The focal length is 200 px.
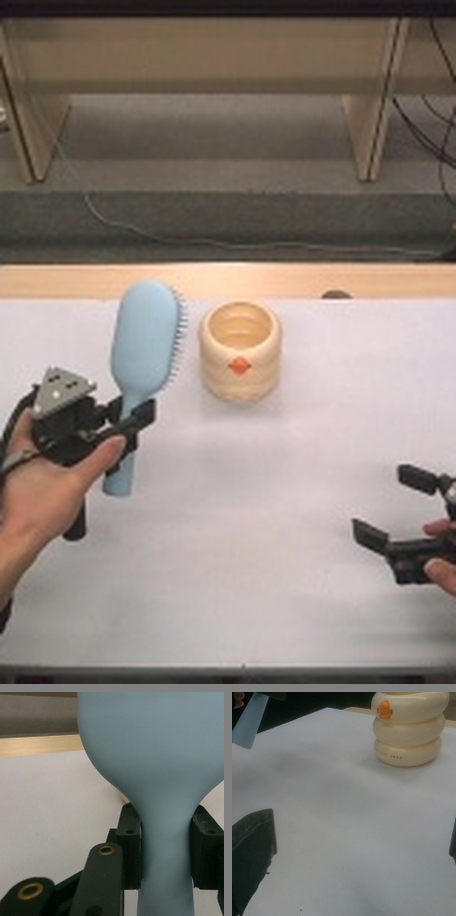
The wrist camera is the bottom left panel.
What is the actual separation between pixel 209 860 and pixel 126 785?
0.04m

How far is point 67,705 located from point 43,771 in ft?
7.41

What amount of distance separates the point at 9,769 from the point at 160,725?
303 millimetres

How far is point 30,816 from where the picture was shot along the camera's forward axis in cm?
25.9

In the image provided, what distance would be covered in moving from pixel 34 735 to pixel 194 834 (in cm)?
189.4

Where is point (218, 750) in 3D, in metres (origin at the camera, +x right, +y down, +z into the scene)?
(0.040, -0.020, 0.071)

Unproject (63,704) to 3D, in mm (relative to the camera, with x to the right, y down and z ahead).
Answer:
(-518, -1077, 2284)

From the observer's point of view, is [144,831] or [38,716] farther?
[38,716]

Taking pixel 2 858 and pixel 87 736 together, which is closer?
pixel 87 736

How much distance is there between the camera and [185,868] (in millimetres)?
83

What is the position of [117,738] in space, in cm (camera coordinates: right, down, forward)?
(0.2, -2.4, 7.5)

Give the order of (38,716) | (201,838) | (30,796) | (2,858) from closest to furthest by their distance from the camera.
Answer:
(201,838) < (2,858) < (30,796) < (38,716)

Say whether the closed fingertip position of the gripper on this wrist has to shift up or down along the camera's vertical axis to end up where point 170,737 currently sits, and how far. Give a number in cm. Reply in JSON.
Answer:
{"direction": "up", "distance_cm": 3.1}

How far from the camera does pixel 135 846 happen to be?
0.07 meters

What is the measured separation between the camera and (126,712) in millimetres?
70

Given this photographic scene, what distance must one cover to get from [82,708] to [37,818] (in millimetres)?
203

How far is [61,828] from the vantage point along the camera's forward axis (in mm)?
250

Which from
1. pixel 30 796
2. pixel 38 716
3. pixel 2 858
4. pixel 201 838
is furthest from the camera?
pixel 38 716

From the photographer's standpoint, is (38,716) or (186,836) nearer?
(186,836)

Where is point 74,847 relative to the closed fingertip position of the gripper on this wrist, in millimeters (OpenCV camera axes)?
(-69, 41, 123)

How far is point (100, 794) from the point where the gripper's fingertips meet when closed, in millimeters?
199

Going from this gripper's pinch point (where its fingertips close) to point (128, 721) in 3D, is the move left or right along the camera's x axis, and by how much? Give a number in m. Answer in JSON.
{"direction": "left", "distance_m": 0.023}

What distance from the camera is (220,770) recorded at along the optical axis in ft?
0.25

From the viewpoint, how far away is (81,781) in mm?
319

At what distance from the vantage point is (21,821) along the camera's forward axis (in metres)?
0.25

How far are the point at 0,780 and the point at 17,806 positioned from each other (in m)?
0.06

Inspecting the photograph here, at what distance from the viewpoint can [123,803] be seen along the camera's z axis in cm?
29.2
